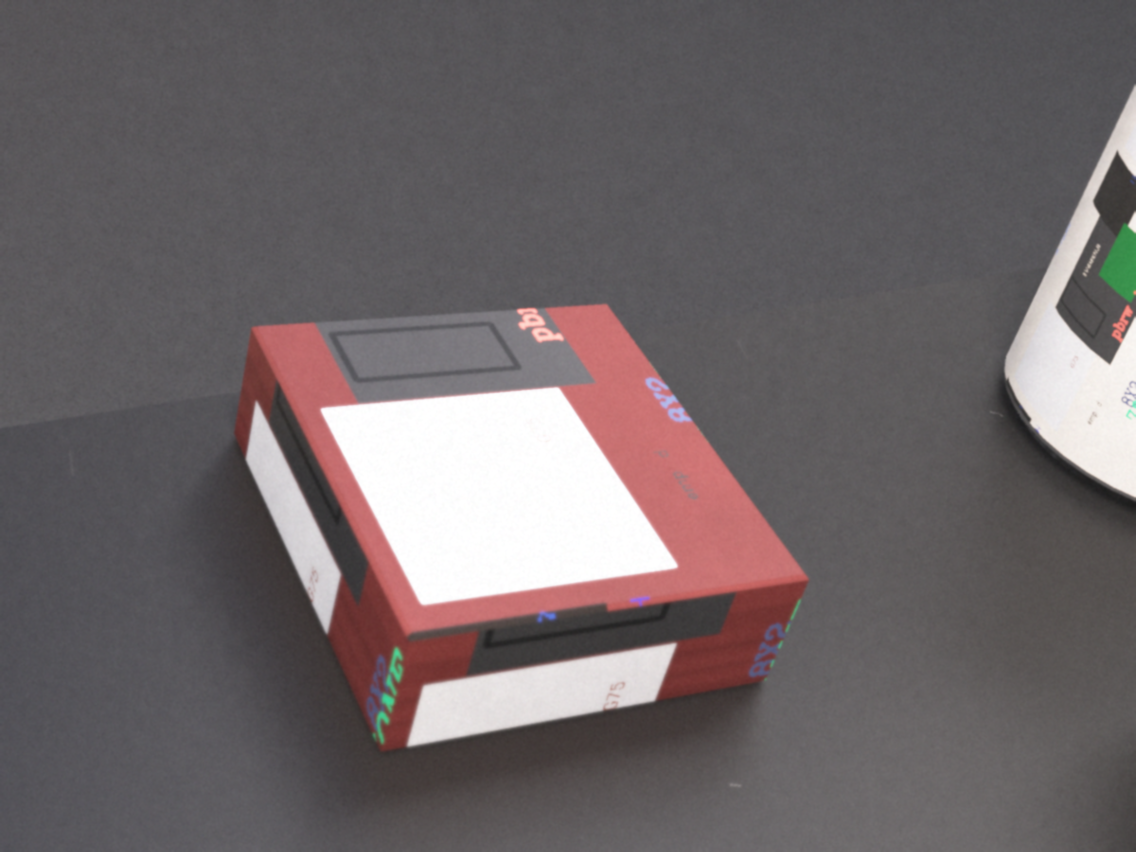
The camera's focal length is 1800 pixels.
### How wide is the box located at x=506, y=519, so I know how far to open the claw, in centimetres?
8.1

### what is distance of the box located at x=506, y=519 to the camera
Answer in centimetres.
30.4

